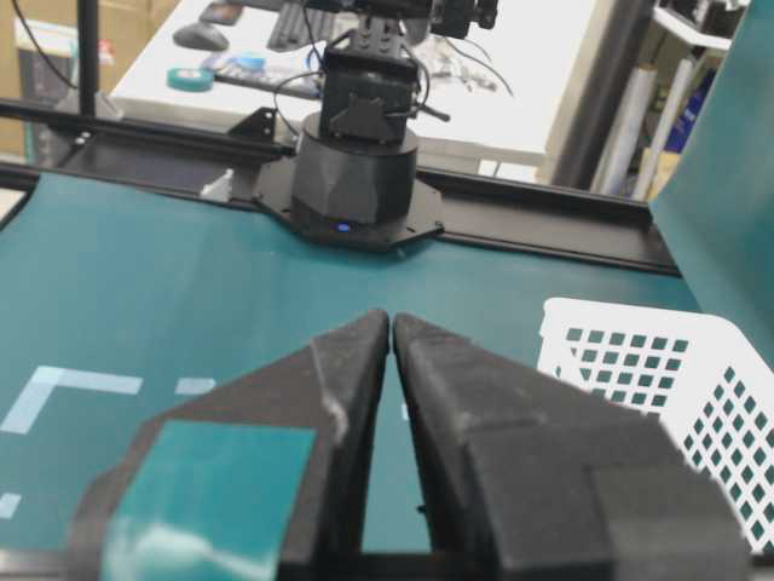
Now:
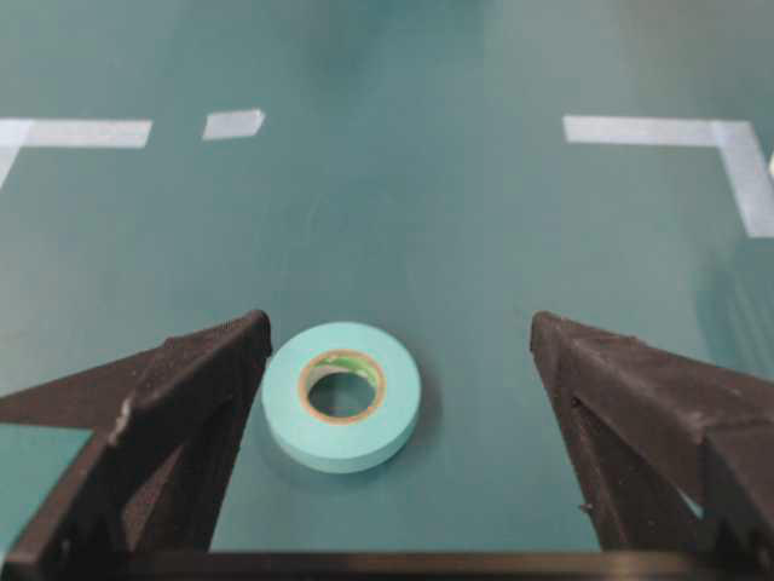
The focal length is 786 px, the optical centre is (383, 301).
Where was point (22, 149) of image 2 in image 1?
[56, 386]
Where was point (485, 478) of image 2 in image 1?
out of view
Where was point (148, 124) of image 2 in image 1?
[140, 379]
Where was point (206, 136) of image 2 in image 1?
[177, 391]
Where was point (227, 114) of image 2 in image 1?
[193, 379]
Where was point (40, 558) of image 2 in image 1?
on the gripper
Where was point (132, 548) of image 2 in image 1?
on the gripper
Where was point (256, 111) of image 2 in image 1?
[211, 380]
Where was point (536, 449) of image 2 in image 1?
out of view
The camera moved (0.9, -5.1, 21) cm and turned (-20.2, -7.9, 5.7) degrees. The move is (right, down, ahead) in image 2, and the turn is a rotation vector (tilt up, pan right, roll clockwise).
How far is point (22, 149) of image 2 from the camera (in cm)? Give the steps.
Match in image 1: (56, 386)
Lens distortion: small
Corrected for the turn = (56, 386) rotated by (20.2, 7.9, -5.7) degrees = (169, 134)
Disparity in x = 169 − 22 = 147 px
Pixels from centre = 169 − 383 = -214 px
Depth = (focal length × move right − pixels from centre × move ahead) ÷ disparity = (786 × 0.9 − (-214) × 21) ÷ 147 = (707.4 − (-4494)) ÷ 147 = 5201.4 ÷ 147 = 35.4 cm
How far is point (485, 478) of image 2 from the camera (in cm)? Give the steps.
Match in image 1: out of view, so can't triangulate
Depth ≈ 25.8 cm
